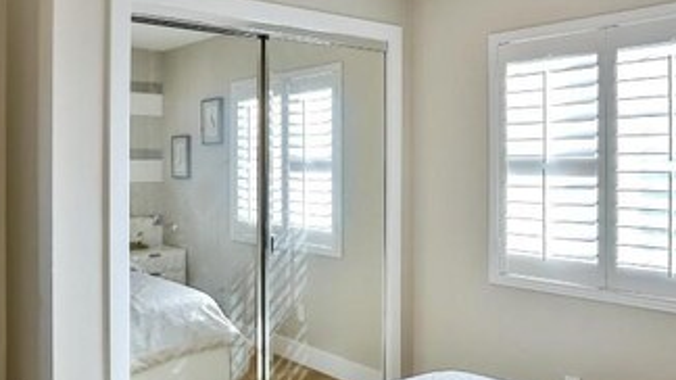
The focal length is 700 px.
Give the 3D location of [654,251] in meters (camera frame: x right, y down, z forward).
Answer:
(1.25, 0.24, 2.77)

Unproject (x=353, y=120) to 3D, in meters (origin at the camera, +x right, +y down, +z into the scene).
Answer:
(0.08, -0.37, 3.65)

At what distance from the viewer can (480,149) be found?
11.2ft

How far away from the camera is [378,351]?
3.81 m

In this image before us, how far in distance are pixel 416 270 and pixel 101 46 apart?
202cm

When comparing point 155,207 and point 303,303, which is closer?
point 155,207

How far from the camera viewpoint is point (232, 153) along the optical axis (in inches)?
126

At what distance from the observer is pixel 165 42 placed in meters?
2.92

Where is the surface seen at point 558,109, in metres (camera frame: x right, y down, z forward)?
(0.97, -0.35, 3.06)

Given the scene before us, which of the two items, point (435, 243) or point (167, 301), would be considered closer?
point (167, 301)

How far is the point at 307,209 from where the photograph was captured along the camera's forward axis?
11.5ft

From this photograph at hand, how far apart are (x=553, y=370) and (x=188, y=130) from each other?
194cm

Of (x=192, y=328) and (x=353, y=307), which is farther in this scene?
(x=353, y=307)

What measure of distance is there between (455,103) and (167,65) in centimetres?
146

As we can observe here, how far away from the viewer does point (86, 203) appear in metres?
2.70

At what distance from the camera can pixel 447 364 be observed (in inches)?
144

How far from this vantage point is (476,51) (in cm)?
343

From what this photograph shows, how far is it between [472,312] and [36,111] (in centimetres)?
222

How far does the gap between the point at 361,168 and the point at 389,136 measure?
0.74 feet

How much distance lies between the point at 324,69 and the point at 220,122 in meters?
0.64

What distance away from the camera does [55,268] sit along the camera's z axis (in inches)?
104
